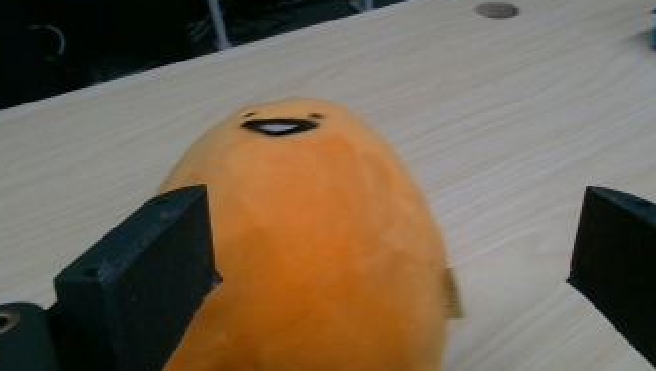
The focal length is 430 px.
depth diff the spot at pixel x=356, y=77 - the spot at pixel x=479, y=143:
84 mm
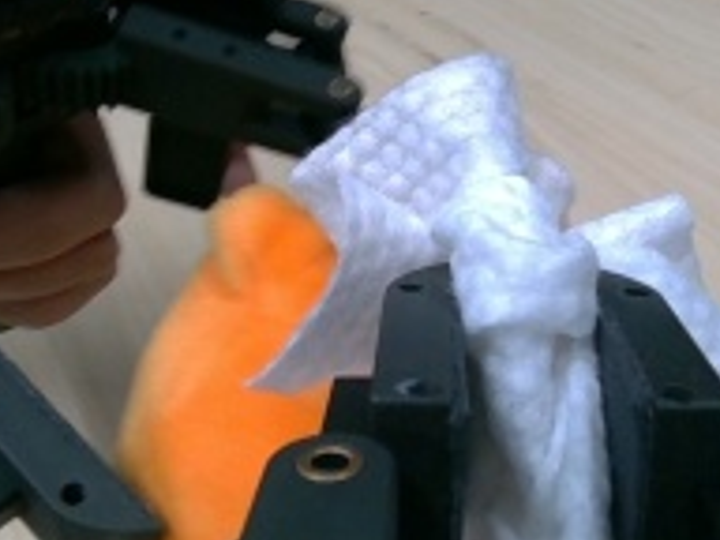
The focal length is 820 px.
depth diff the spot at pixel x=324, y=31 - the spot at pixel x=193, y=399:
78 mm
